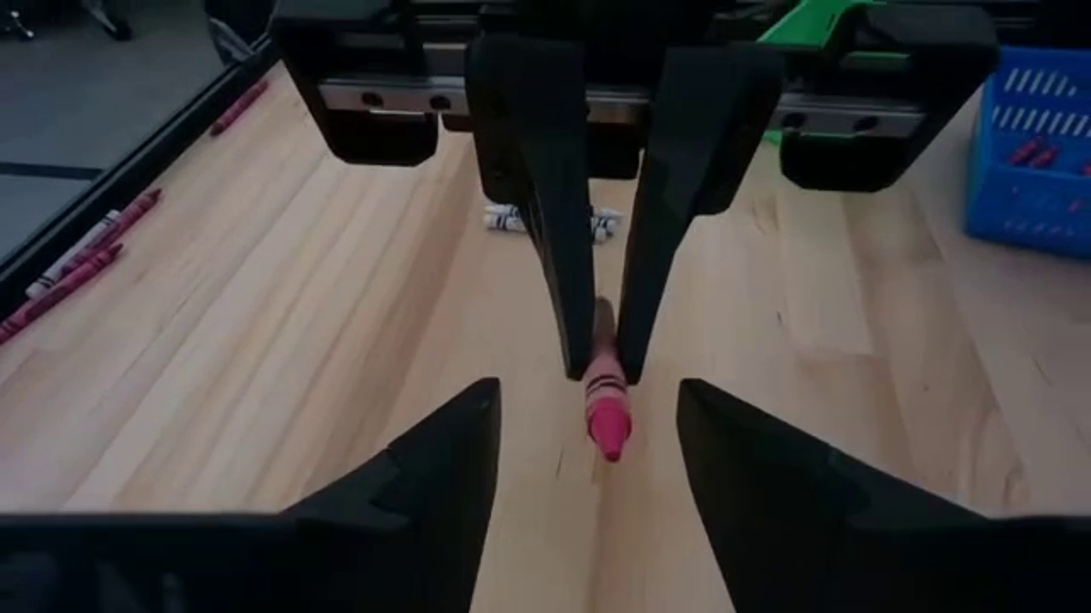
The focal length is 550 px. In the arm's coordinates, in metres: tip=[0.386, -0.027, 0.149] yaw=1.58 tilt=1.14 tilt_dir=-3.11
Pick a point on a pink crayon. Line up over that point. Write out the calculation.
Pink crayon: at (604, 377)
Going straight down, the gripper lands at: (600, 407)
Gap right in the picture ≈ 0.001 m
Gap up in the picture ≈ 0.005 m
Picture right, in the arm's axes = (cos(yaw), sin(yaw)) = (cos(1.58), sin(1.58)) = (-0.009, 1.000)
Picture up, in the arm's axes = (-sin(yaw), cos(yaw)) = (-1.000, -0.009)
Move = gap right × picture right + gap up × picture up = 0.001 × (-0.009, 1.000) + 0.005 × (-1.000, -0.009) = (-0.005, 0.001) m
Target = tip + move = (0.386, -0.027) + (-0.005, 0.001) = (0.381, -0.026) m
Length of the move = √((-0.005)² + 0.001²) = 0.005 m
Lined up before moving (within 0.02 m)? 0.005 < 0.02, so yes
